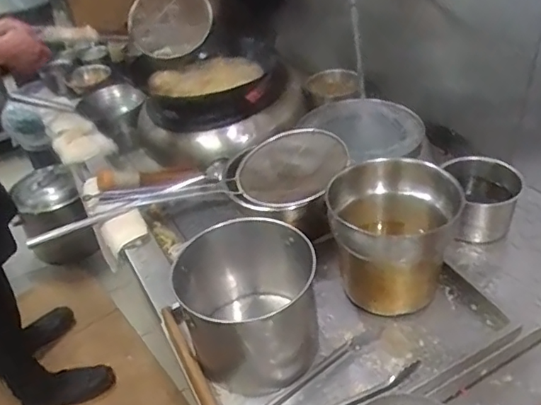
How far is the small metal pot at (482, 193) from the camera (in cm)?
116.9
